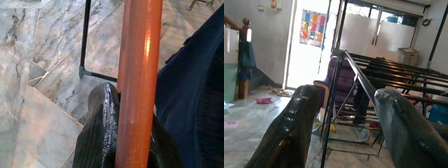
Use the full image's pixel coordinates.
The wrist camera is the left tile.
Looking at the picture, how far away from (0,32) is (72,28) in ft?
1.15

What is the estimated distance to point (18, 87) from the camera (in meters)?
0.81

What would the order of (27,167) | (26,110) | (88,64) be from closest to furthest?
(27,167) → (26,110) → (88,64)

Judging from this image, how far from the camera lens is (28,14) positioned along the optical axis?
976 mm

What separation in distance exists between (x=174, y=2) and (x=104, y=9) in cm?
39.2

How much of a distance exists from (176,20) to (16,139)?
0.95 meters

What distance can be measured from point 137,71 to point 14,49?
0.96m

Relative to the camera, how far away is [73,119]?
2.528 ft

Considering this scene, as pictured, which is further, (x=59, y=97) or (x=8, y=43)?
(x=8, y=43)

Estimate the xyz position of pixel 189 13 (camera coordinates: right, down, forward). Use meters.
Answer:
(0.416, -0.382, 1.074)

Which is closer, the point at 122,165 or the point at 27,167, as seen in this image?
the point at 122,165

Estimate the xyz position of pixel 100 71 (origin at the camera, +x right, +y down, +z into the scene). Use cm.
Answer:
(-5.4, -5.2, 87.3)

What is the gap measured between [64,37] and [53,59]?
0.14 m

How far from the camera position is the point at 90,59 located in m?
0.90

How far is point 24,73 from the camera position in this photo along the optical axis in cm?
83.5

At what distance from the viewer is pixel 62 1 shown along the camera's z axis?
103.1 centimetres

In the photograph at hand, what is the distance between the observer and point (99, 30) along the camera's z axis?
3.183ft

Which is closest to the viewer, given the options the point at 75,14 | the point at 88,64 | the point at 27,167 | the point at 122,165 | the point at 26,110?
the point at 122,165

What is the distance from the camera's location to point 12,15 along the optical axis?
0.96m

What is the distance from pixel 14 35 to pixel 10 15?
0.13m

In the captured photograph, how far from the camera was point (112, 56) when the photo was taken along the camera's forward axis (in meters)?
0.92

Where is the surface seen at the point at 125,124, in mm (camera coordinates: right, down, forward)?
(4, 12, 55)

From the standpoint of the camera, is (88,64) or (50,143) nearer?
(50,143)
